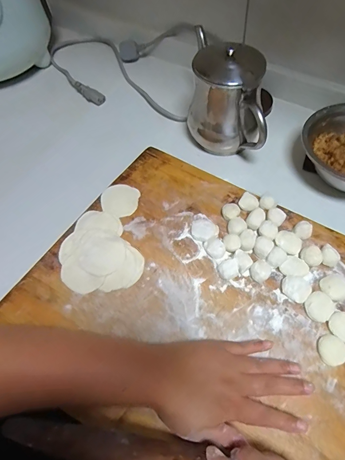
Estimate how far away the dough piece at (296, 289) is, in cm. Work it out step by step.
Edges: (283, 278), (308, 296)
Real span ≈ 3.8 cm
Span in the image = √((308 - 283)² + (296 - 278)²) = 31 px
Focal length ≈ 330 px
Depth = focal length × real span / span in the image = 330 × 3.8 / 31 = 40.5 cm
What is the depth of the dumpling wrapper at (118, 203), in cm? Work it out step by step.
Edges: (100, 200), (139, 200)
Real span ≈ 5.6 cm
Span in the image = 139 - 100 = 39 px
Depth = focal length × real span / span in the image = 330 × 5.6 / 39 = 47.4 cm
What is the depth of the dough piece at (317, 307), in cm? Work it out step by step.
Edges: (307, 298), (331, 315)
Real span ≈ 3.5 cm
Span in the image = √((331 - 307)² + (315 - 298)²) = 29 px
Depth = focal length × real span / span in the image = 330 × 3.5 / 29 = 39.8 cm
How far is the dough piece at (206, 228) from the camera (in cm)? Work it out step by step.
Edges: (190, 230), (218, 230)
Real span ≈ 3.9 cm
Span in the image = 218 - 190 = 28 px
Depth = focal length × real span / span in the image = 330 × 3.9 / 28 = 46.0 cm
